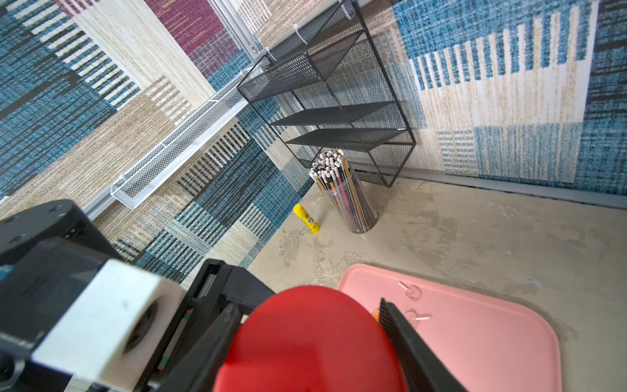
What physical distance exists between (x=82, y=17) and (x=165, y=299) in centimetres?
67.3

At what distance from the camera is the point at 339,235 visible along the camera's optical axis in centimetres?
56.4

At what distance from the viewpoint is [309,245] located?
1.981 feet

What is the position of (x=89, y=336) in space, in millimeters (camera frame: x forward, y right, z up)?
(65, -65, -39)

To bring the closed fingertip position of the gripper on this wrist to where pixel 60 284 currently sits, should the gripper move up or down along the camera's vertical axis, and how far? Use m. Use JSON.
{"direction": "up", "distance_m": 0.024}

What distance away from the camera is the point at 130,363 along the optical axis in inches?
2.86

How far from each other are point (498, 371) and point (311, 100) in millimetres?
650

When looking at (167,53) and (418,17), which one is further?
(167,53)

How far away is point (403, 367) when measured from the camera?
7.9cm

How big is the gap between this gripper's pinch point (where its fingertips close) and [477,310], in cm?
34.9

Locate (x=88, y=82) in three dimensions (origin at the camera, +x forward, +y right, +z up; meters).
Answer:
(0.478, -0.481, 0.225)

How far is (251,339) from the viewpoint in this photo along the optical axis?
0.086m

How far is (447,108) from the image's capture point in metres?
0.419

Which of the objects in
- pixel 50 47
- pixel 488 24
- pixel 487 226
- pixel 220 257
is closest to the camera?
pixel 488 24

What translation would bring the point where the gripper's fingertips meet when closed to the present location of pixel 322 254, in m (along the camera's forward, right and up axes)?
(0.462, 0.032, -0.093)

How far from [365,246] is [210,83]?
0.581 metres

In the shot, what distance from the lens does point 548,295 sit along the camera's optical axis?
0.293m

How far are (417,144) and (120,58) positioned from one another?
709mm

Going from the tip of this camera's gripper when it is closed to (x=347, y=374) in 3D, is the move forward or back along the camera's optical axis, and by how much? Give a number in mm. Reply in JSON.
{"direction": "back", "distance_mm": 17}

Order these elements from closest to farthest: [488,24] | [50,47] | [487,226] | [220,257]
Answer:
1. [488,24]
2. [487,226]
3. [50,47]
4. [220,257]

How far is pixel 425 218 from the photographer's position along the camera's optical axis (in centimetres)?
46.2

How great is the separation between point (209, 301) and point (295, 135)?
0.696m

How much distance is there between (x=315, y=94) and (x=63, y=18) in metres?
0.548

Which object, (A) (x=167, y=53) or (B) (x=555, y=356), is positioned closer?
(B) (x=555, y=356)

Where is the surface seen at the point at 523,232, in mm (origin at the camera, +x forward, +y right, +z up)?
(352, 343, -58)

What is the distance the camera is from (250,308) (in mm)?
142

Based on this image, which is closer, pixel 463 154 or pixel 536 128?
pixel 536 128
